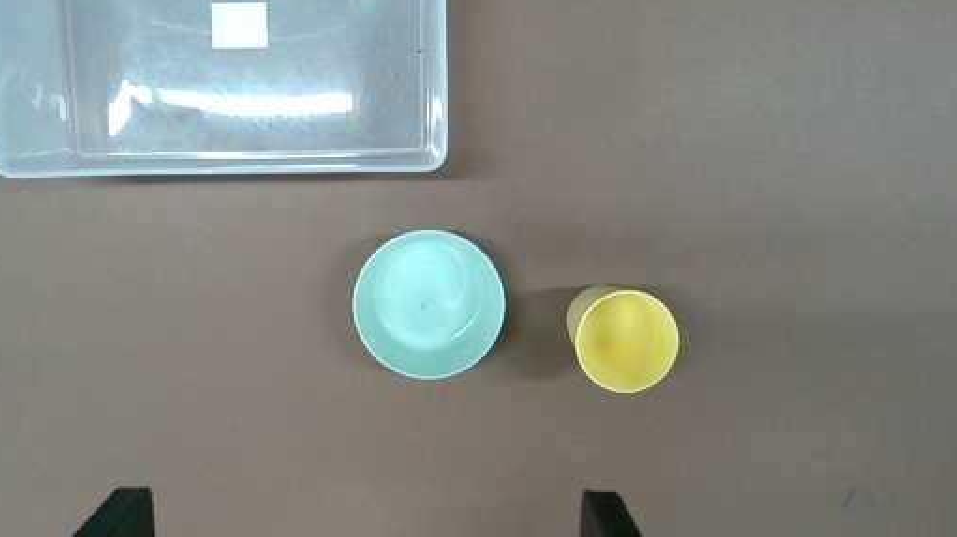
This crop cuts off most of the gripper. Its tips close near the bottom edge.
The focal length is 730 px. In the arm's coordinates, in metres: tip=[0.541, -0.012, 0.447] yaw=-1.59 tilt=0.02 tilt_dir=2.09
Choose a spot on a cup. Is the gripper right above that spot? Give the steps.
Cup: at (626, 341)
Where the gripper would land: (409, 282)
Error right in the image: about 0.172 m
Error up in the image: about -0.047 m
Image right, in the arm's axes = (cos(yaw), sin(yaw)) = (cos(-1.59), sin(-1.59)) = (-0.019, -1.000)
Image up, in the arm's axes = (-sin(yaw), cos(yaw)) = (1.000, -0.019)
Move = error right * image right + error up * image up = 0.172 * (-0.019, -1.000) + (-0.047) * (1.000, -0.019) = (-0.050, -0.171) m
Target = tip + move = (0.541, -0.012) + (-0.050, -0.171) = (0.491, -0.183) m
Distance to move = sqrt((-0.050)^2 + (-0.171)^2) = 0.178 m
Lined up (within 0.02 m)? 0.178 >= 0.02, so no
